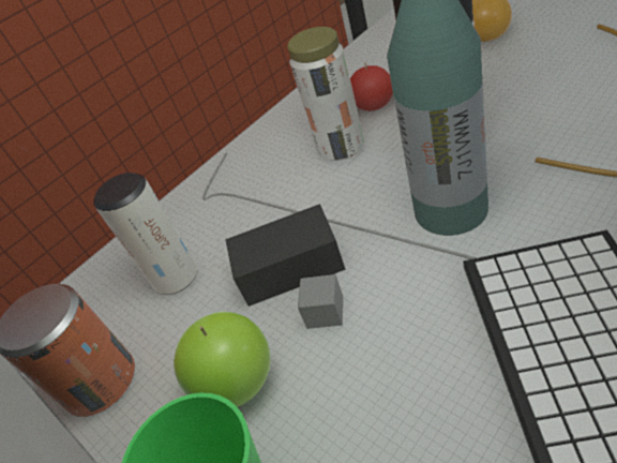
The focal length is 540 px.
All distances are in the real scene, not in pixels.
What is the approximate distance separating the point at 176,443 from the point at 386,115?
491 mm

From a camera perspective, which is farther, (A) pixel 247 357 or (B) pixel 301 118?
(B) pixel 301 118

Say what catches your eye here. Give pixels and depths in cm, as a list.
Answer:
- cube [320, 301]: 48.4 cm
- box [283, 254]: 52.1 cm
- jar [326, 92]: 60.5 cm

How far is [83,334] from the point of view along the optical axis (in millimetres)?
456

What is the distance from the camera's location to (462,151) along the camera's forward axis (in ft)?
1.549

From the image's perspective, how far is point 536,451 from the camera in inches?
14.56

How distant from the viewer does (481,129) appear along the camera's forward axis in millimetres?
474

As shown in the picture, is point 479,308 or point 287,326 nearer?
point 479,308

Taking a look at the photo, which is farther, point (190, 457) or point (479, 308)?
point (479, 308)

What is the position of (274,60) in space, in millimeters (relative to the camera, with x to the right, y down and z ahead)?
(-70, -356, 1123)

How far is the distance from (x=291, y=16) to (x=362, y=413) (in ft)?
2.970

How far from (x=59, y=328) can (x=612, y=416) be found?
41.5cm

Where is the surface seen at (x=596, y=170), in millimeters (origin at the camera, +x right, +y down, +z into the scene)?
(292, -61, 545)

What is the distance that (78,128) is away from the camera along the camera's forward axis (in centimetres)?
86.6

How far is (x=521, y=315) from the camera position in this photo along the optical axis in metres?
0.443

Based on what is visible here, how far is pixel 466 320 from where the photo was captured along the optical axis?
471mm

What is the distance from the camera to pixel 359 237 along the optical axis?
575 mm

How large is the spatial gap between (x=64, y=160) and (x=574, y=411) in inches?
31.13
